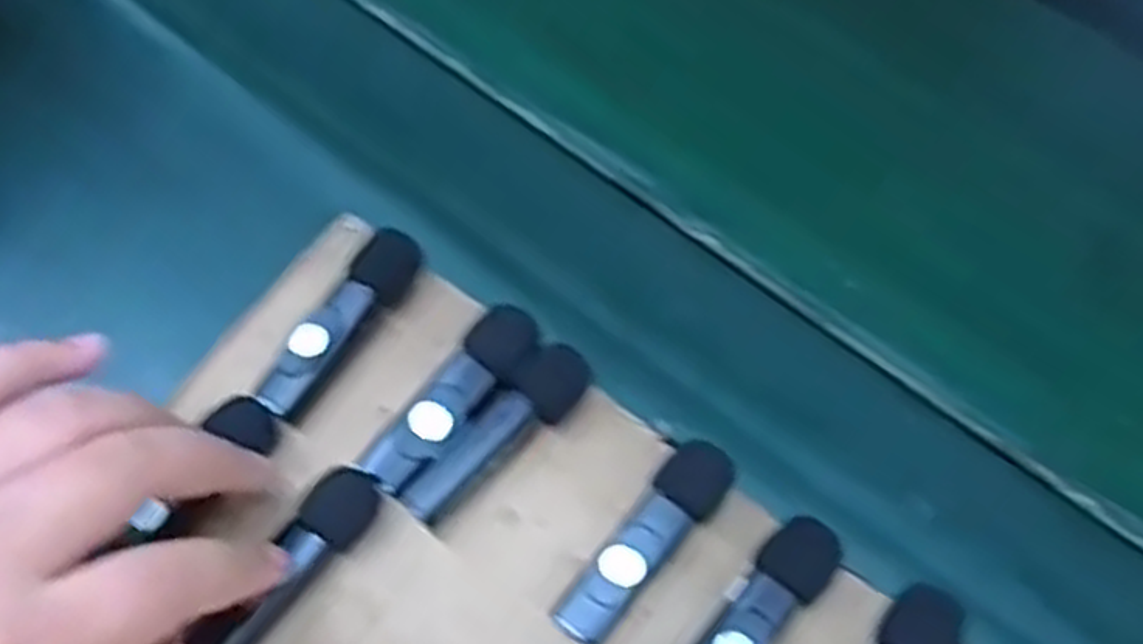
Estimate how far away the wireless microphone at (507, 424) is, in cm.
32.3
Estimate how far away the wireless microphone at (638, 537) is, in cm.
31.1
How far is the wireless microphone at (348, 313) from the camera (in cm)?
33.6
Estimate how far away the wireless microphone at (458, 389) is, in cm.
32.7
